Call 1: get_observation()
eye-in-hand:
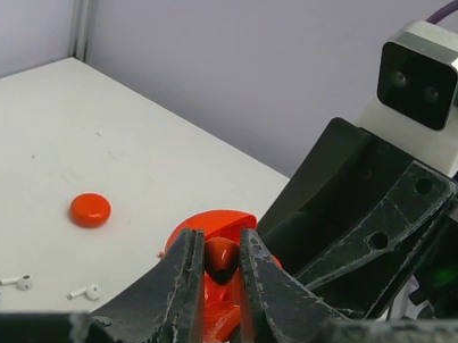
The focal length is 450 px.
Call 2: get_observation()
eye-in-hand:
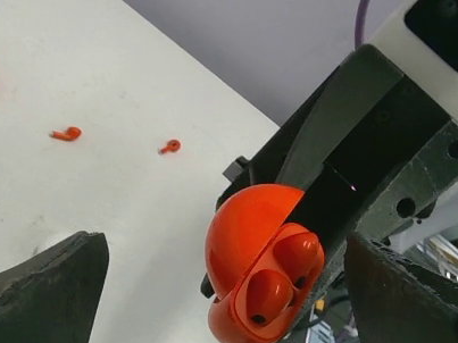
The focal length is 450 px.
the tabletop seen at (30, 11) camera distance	56 centimeters
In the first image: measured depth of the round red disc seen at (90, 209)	54 centimeters
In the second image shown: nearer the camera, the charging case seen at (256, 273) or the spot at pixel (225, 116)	the charging case seen at (256, 273)
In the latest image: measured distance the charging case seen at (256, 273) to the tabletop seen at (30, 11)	55 centimeters
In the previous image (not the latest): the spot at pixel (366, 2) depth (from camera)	65 centimeters
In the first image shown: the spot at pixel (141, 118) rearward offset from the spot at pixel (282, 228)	56 centimeters
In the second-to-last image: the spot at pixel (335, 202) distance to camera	23 centimeters
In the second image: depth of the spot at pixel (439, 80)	20 centimeters
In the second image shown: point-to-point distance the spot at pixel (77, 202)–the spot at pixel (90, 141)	8 centimeters
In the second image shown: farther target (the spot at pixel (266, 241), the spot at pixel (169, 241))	the spot at pixel (169, 241)
